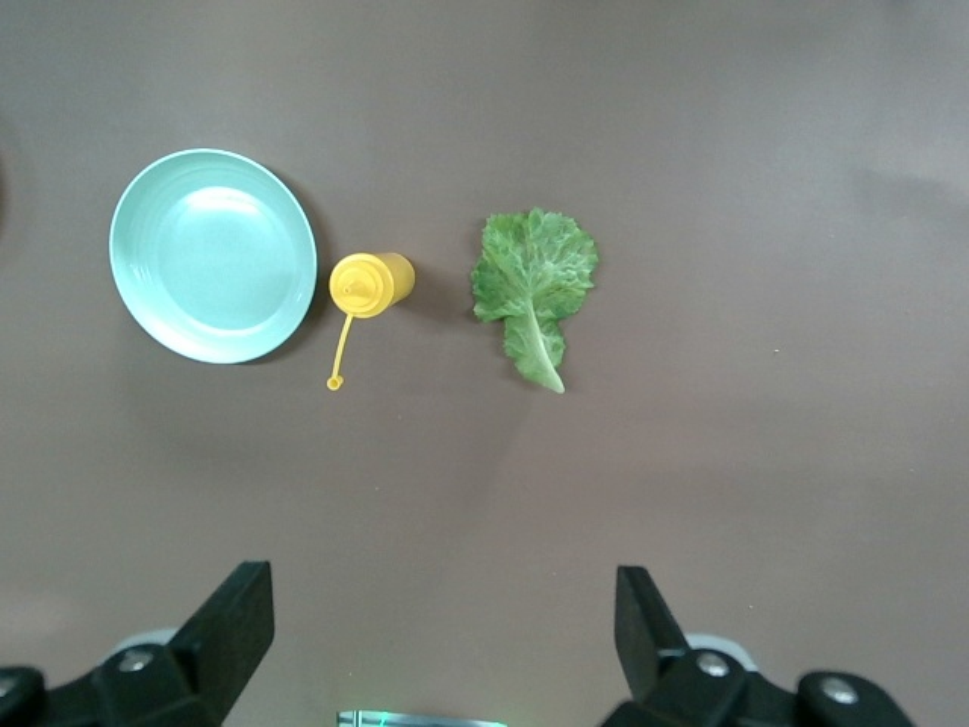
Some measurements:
With the origin at the yellow squeeze bottle located at <368, 283> and x increasing to the left in the image, is the green lettuce leaf's x coordinate positive or negative? Return JSON.
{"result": "negative"}

So that the arms' paths don't cross, which object should the left-hand arm in the image handle, the green lettuce leaf or the yellow squeeze bottle located at <368, 283>? Return JSON.
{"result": "the yellow squeeze bottle"}

